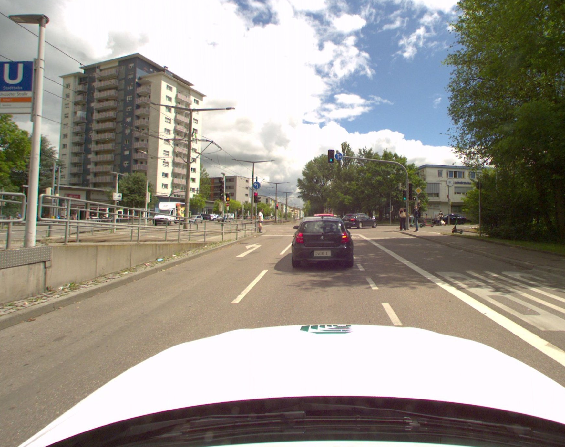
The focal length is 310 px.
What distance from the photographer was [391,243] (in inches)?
556

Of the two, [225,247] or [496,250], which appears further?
[225,247]

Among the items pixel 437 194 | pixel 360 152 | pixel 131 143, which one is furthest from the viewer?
pixel 131 143

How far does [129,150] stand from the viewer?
82.1 m

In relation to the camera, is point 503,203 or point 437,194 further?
point 437,194

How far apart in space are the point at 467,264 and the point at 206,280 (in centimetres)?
704

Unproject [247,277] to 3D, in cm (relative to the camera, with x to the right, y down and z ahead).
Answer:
(-77, 123, 761)

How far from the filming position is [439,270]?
7.74 m

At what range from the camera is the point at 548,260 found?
314 inches

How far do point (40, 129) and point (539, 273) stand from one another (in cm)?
1084

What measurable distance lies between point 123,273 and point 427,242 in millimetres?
12722

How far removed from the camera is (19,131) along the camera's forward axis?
3330cm

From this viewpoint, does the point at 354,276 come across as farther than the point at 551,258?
No

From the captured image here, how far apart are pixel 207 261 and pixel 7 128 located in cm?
3285

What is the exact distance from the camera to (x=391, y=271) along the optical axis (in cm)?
760

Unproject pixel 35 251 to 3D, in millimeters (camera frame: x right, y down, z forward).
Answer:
(-4070, 435, 5858)

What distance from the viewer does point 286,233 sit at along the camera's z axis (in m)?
23.3

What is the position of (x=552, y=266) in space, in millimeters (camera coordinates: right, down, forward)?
(6779, 1082, 7104)

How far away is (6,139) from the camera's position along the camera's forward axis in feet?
102

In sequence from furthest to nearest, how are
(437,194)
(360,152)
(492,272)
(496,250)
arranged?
(360,152) → (437,194) → (496,250) → (492,272)

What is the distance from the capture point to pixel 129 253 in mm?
8447

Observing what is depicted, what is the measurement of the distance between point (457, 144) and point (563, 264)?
11.1 metres

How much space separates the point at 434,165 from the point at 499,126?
5044 centimetres
